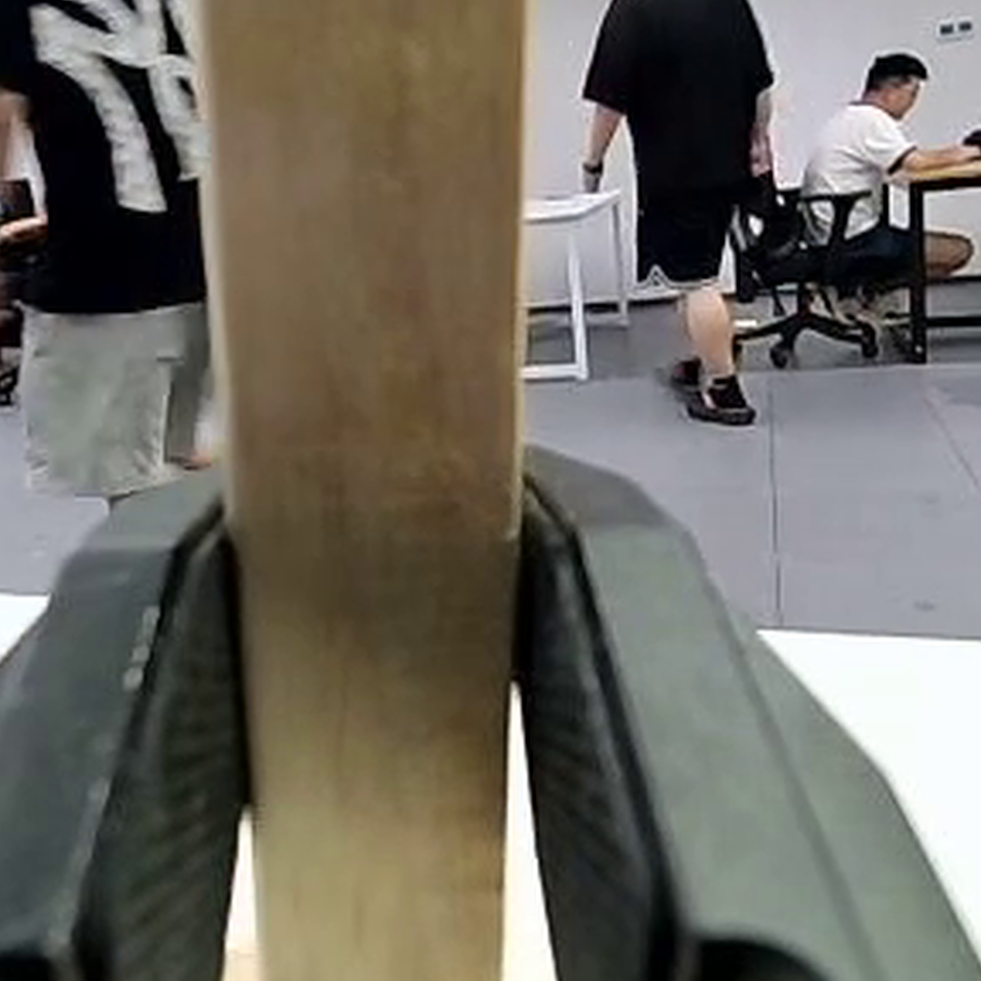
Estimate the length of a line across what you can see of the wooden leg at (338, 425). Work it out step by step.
Actual size ≈ 2.2 cm
Edges: (228, 422), (517, 431)
Size in the image = √((517 − 228)² + (431 − 422)²) = 289 px
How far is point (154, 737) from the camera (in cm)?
6.6
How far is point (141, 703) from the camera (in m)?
0.066
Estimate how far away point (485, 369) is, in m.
0.075
